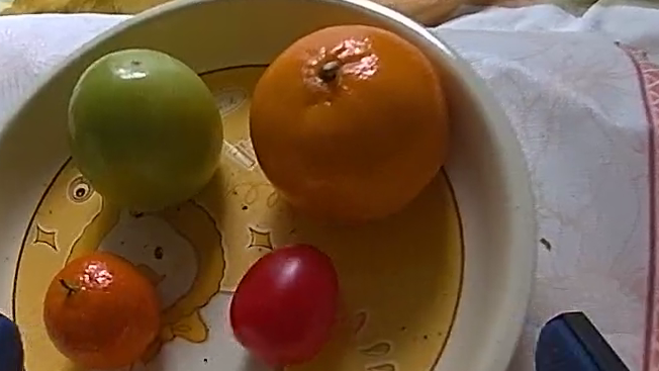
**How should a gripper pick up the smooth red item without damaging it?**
Close the jaws slowly around its sides and use only light pressure so it doesn't bruise or slip.

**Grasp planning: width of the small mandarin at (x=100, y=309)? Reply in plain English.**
3.7 cm wide.

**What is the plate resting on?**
It is resting on a whitish cloth with a faint pattern.

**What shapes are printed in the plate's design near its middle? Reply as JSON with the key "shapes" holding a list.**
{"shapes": ["cartoon bird", "four-pointed stars"]}

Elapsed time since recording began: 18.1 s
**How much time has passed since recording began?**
18.1 s

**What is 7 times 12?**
It's 84.

